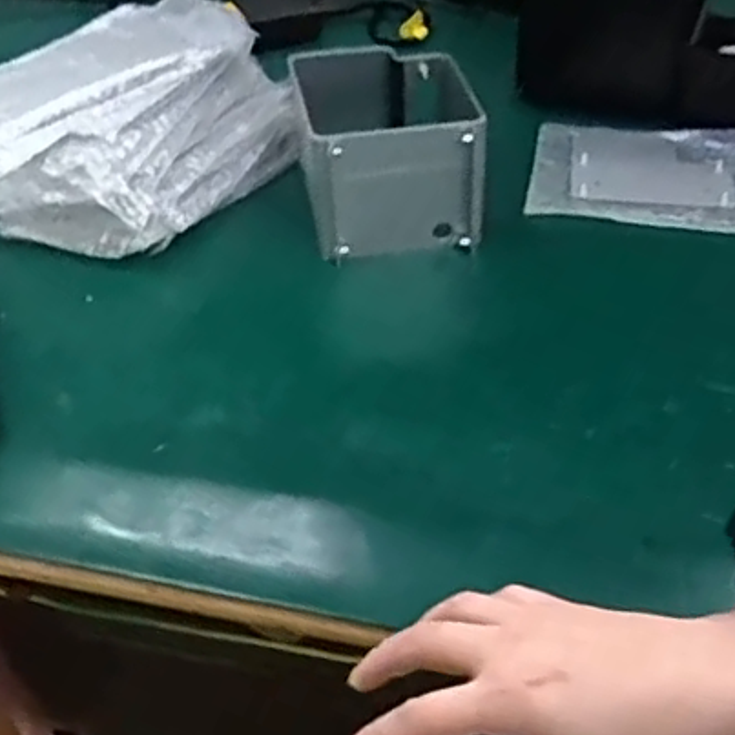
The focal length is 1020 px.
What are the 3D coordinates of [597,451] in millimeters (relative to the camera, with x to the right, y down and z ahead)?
(142, 52, 624)

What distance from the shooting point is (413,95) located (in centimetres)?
85.0

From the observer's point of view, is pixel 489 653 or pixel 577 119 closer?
pixel 489 653

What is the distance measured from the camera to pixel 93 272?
788 millimetres

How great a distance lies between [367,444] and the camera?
0.632 m

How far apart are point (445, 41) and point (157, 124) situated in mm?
417

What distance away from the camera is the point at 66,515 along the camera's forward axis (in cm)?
62.8

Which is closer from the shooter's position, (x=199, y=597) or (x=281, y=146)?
(x=199, y=597)

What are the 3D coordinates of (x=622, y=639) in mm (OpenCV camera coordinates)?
(100, 106, 393)

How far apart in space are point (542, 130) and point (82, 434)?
1.716 ft

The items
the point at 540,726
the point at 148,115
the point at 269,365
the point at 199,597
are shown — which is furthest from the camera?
the point at 148,115

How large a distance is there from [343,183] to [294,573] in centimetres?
28.4

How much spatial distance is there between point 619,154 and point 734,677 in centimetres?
63.0

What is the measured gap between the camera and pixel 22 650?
3.778 feet

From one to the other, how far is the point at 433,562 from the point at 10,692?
755 mm

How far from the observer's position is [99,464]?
63.2cm

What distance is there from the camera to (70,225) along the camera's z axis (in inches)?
31.57

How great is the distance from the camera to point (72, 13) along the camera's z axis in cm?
119.4

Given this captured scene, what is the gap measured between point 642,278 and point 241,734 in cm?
71.8

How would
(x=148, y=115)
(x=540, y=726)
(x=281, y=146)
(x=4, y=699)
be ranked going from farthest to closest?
(x=4, y=699), (x=281, y=146), (x=148, y=115), (x=540, y=726)

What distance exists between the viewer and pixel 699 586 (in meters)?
0.554

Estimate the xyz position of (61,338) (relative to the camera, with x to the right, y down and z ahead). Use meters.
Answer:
(-0.213, -0.020, 0.723)
